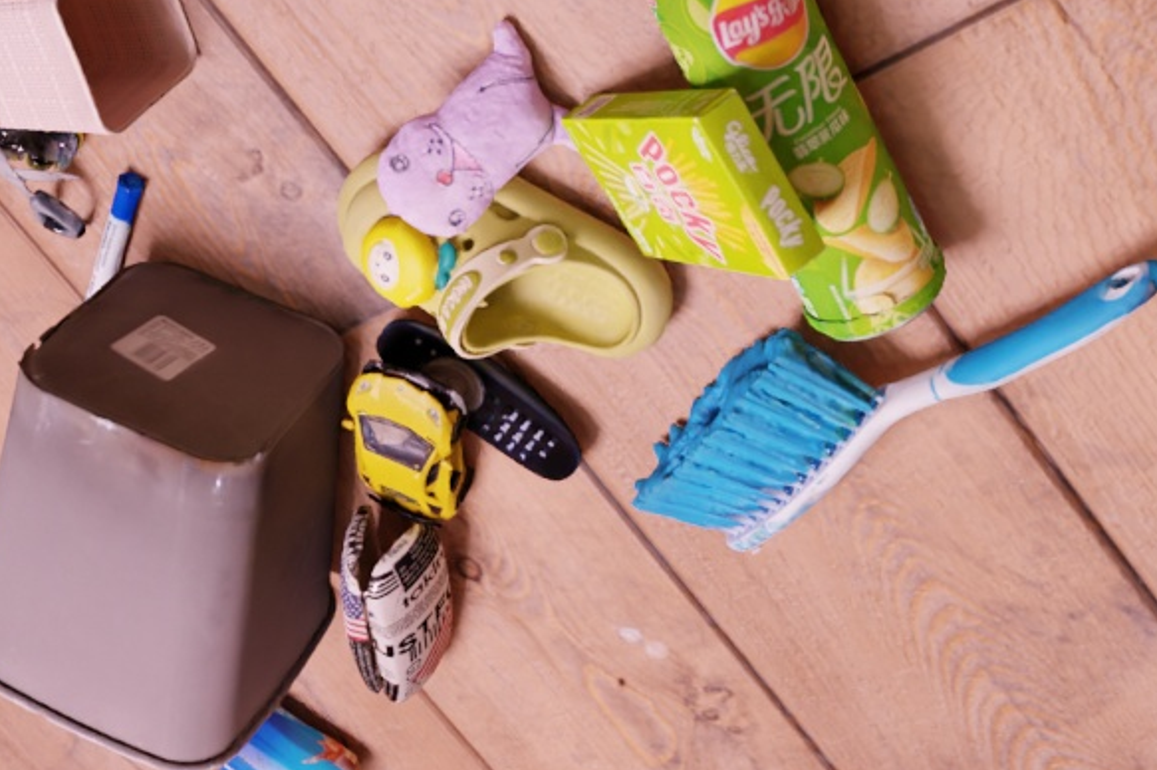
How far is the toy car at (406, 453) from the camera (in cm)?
105.4
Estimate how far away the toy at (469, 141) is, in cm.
92.4
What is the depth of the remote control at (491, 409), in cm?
104.2
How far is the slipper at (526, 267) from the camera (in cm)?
95.7
